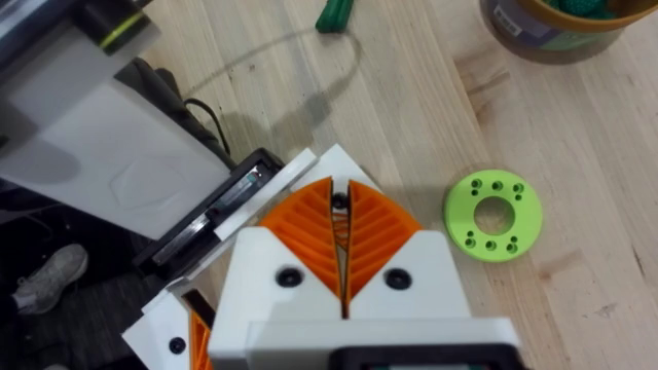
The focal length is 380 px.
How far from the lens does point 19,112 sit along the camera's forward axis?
5.38 inches

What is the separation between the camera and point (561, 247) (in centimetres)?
37.4

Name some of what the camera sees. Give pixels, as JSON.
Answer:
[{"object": "dark screw", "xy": [337, 201]}, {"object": "lime-green ring disc", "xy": [494, 215]}]

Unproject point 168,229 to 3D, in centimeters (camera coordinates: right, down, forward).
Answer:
(-9.3, 2.8, 21.1)

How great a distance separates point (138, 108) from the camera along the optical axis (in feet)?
0.537

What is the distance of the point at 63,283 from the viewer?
4.199 ft

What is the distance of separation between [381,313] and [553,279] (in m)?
0.346

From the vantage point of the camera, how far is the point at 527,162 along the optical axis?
1.239 feet

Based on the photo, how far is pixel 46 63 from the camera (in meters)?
0.133

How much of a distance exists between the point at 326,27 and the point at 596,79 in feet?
0.895

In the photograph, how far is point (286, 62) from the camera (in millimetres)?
404

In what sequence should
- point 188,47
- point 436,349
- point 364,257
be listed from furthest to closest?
point 188,47, point 364,257, point 436,349

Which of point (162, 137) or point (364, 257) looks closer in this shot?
point (364, 257)

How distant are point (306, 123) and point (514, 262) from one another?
25.6 cm

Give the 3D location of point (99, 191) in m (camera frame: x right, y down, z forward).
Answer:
(-0.108, 0.006, 0.173)

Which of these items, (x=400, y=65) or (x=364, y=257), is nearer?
(x=364, y=257)

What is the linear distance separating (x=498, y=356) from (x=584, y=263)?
35.6cm

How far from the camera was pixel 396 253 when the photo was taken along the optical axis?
129 millimetres
